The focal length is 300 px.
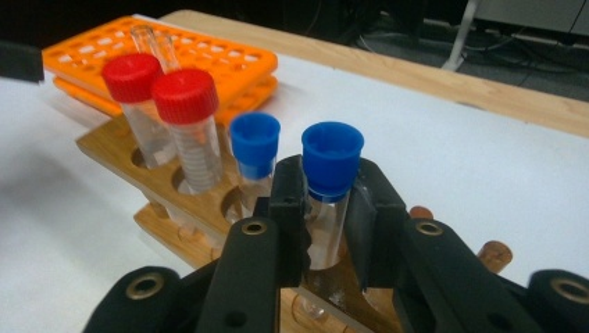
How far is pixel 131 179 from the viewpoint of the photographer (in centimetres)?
13.6

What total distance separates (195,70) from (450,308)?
0.098m

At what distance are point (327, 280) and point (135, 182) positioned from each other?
0.319 ft

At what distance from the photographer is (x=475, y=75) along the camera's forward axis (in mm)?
1467

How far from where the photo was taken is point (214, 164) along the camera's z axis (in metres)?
0.122

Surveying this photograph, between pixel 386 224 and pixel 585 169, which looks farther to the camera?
pixel 585 169

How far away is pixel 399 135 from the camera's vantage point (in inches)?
10.70

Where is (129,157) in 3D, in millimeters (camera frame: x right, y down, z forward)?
(-78, -4, 144)

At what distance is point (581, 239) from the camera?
192mm

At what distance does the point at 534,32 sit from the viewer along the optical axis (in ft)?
5.323

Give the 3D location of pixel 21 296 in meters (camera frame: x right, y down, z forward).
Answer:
(-0.170, 0.081, 0.187)

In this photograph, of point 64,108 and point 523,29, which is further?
point 523,29

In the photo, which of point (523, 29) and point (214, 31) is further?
point (523, 29)

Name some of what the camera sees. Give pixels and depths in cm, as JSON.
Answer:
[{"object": "end tube", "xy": [331, 188], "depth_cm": 7.6}]

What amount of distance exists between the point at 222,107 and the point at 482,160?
0.217 m

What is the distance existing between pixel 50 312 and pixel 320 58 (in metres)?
0.384

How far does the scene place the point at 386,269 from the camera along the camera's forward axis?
77 mm

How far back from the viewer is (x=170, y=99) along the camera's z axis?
0.095m
